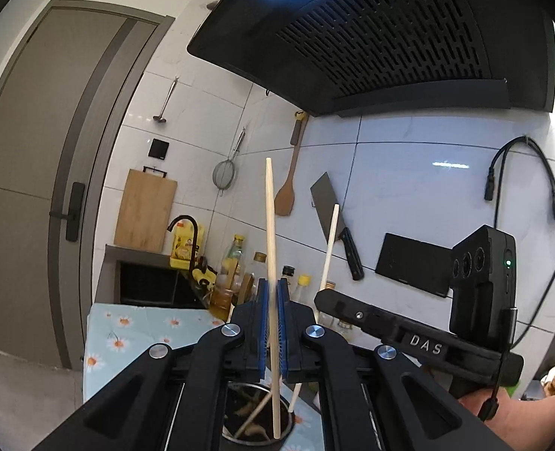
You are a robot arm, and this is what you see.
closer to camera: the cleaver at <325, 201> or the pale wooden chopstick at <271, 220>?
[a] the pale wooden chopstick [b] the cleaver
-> [a] the pale wooden chopstick
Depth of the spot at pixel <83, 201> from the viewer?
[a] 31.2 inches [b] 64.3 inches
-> [a] 31.2 inches
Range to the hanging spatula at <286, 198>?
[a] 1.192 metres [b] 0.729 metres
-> [b] 0.729 metres
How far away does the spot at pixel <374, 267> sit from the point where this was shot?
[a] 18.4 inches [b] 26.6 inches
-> [a] 18.4 inches
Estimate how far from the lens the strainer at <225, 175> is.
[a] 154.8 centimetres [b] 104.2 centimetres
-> [b] 104.2 centimetres
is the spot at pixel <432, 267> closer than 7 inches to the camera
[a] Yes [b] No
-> [b] No
